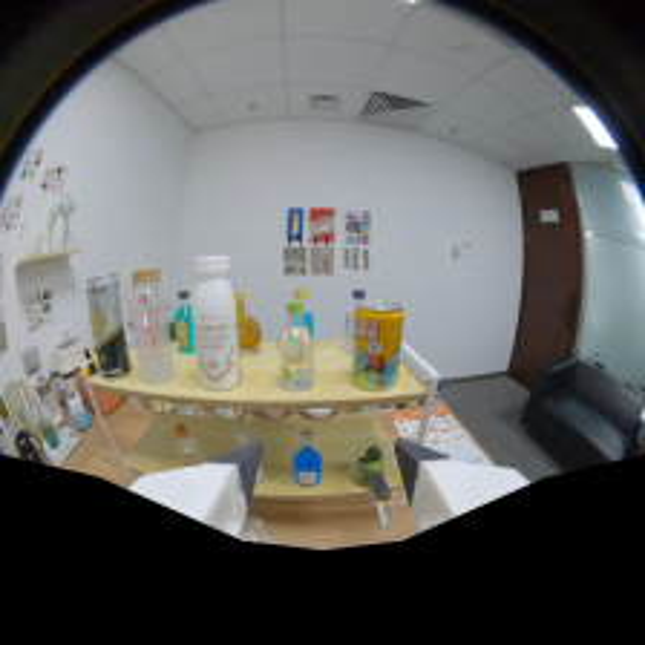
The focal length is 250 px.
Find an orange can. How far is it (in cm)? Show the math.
Position in the image: (378, 323)
Opposite edges: (356, 344), (399, 346)
Size in the image = sqrt((399 - 356)^2 + (346 - 344)^2) = 43 px
Actual size: about 4.7 cm
Distance = focal length * actual size / size in the image = 250 * 4.7 / 43 = 27.3 cm
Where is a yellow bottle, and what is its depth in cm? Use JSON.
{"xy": [249, 329], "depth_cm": 36.8}
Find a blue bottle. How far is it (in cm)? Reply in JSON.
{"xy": [306, 462], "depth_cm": 30.4}
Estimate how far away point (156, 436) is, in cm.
37.7
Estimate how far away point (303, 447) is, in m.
0.31
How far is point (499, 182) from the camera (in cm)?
189.2
